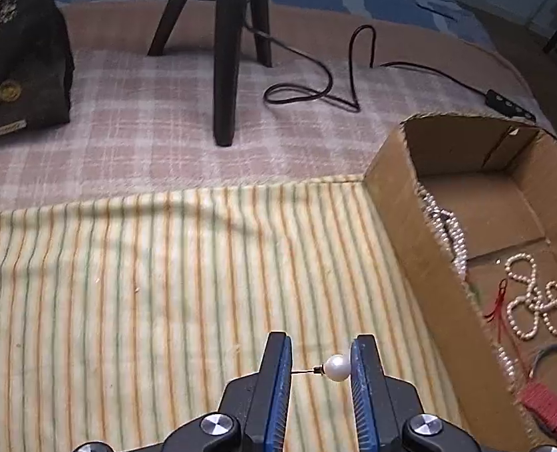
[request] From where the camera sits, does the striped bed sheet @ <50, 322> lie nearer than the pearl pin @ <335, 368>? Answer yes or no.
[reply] no
